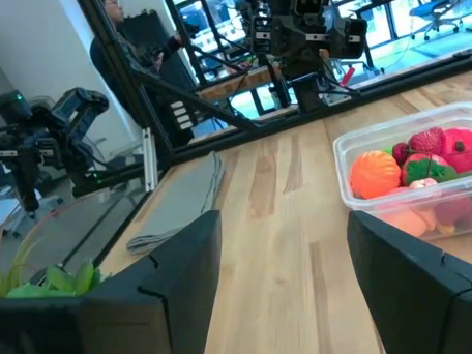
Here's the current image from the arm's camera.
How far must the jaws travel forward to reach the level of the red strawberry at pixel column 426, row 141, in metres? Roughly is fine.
Approx. 0.25 metres.

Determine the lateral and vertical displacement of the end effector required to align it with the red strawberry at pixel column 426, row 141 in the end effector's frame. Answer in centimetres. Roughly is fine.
Right by 17 centimetres, down by 4 centimetres.

